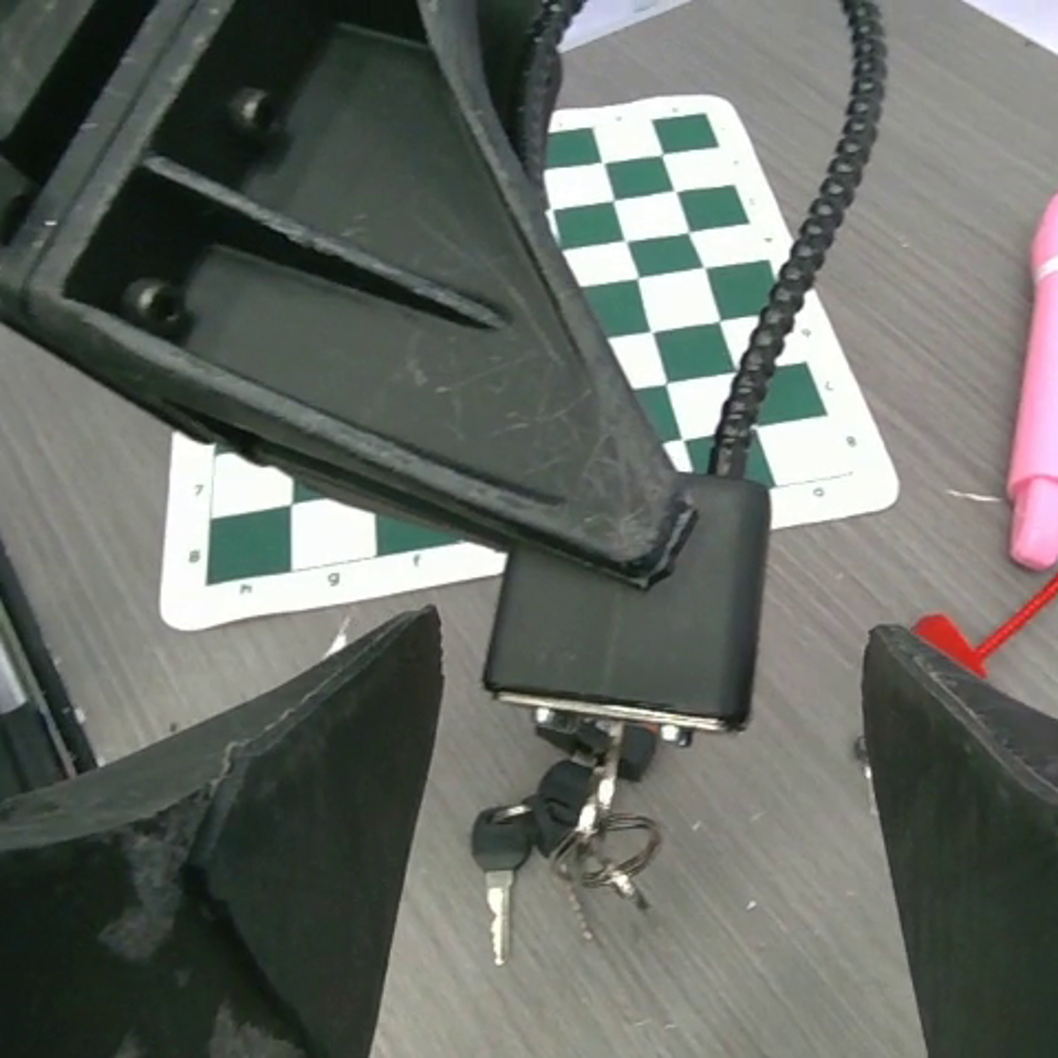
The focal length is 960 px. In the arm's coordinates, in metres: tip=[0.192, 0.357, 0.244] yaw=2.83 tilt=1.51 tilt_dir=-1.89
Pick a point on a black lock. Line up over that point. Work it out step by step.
Black lock: pixel (635, 607)
Where the gripper would land: (640, 639)
Error right in the picture ≈ 0.000 m
Error up in the picture ≈ -0.013 m (measured in the arm's xy plane; from this camera angle, the point appears above the landing spot)
Picture right, in the arm's axes = (cos(yaw), sin(yaw)) = (cos(2.83), sin(2.83)) = (-0.952, 0.307)
Picture up, in the arm's axes = (-sin(yaw), cos(yaw)) = (-0.307, -0.952)
Move = error right * picture right + error up * picture up = 0.000 * (-0.952, 0.307) + (-0.013) * (-0.307, -0.952) = (0.004, 0.012) m
Goal = tip + move = (0.192, 0.357) + (0.004, 0.012) = (0.196, 0.369) m
Length of the move = sqrt(0.004^2 + 0.012^2) = 0.013 m
Lined up already (within 0.02 m)? 0.013 < 0.02, so yes
